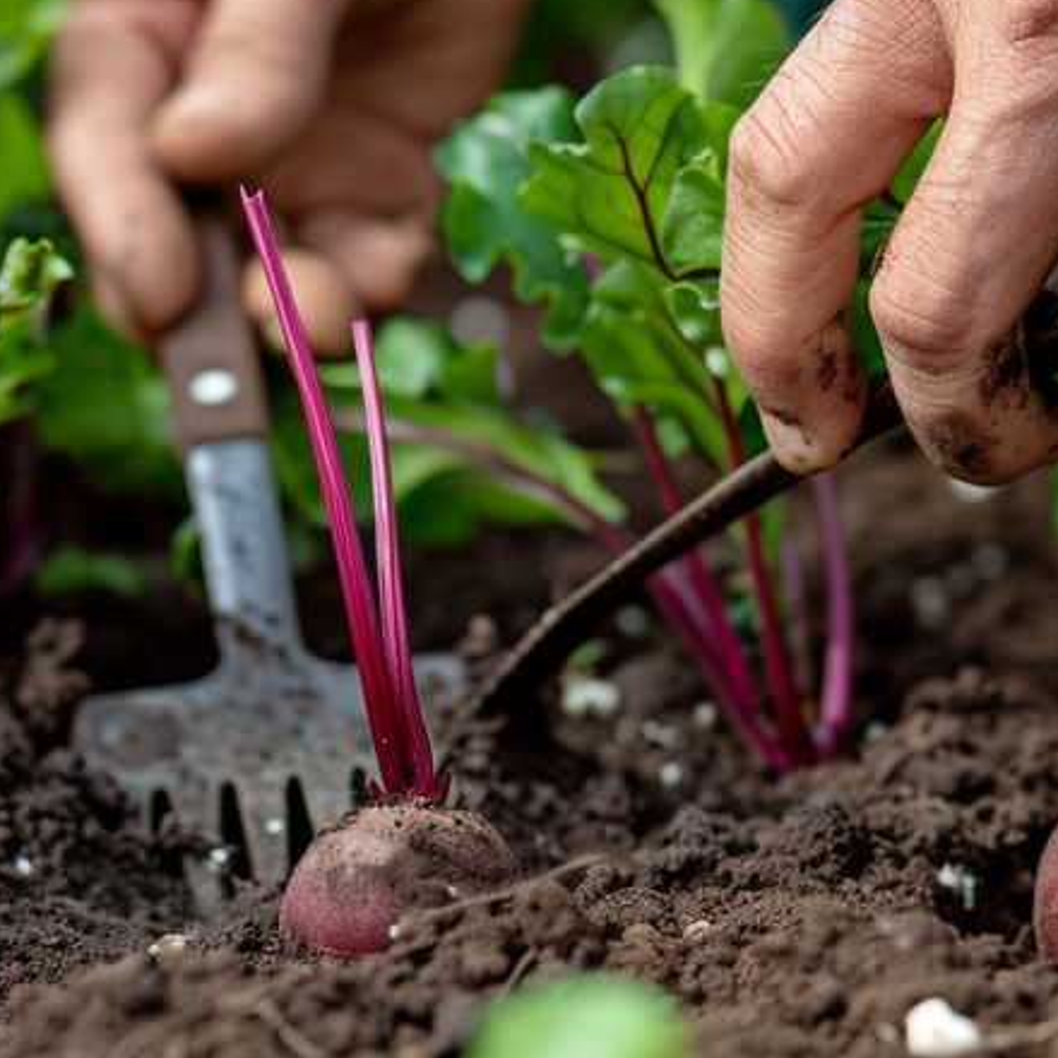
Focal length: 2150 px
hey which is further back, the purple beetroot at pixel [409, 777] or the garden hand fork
the garden hand fork
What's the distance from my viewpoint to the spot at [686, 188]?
17.0 in
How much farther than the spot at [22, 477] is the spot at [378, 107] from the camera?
3.7 in
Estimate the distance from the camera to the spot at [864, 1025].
13.4 in
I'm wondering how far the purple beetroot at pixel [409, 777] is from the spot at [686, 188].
5.1 in
